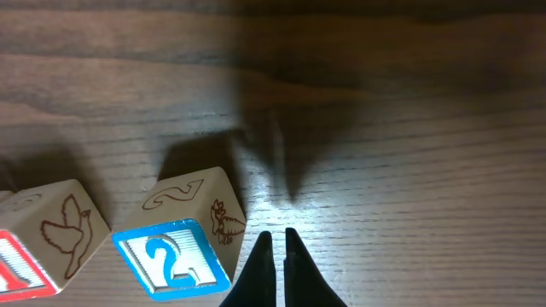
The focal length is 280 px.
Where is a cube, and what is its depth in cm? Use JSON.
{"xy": [177, 240], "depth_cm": 8.0}
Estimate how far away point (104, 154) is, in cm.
10.6
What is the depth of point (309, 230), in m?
0.11
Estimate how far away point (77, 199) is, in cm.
10.9
